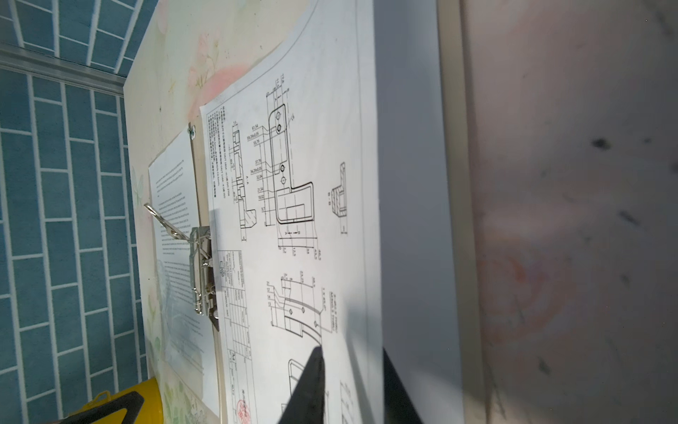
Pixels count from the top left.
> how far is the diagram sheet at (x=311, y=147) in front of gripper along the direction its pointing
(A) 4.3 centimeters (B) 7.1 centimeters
(B)
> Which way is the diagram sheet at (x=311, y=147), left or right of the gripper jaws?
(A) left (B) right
(A)
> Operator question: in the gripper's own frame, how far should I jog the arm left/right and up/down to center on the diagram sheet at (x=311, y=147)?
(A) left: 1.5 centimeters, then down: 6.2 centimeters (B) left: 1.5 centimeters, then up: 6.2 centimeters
(B)
